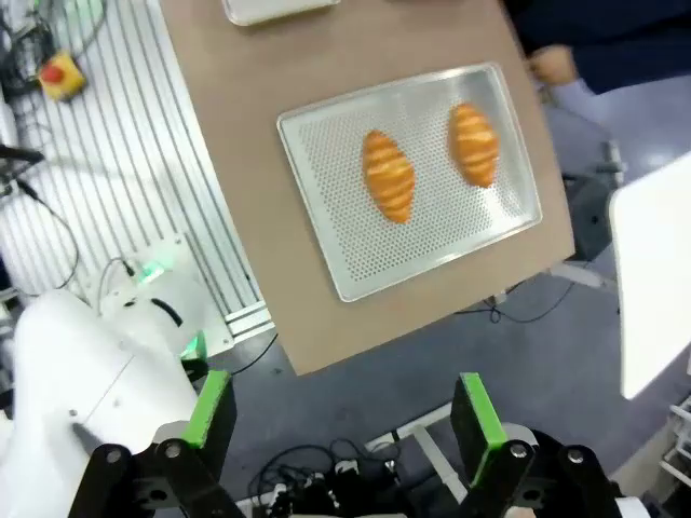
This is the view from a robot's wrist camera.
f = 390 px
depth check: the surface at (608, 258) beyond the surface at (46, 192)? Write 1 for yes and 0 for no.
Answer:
1
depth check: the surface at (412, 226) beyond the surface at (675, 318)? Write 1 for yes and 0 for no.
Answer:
0
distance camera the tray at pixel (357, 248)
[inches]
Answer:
24.1
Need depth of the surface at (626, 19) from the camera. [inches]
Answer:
19.0
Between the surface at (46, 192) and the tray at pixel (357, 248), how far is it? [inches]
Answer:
24.7
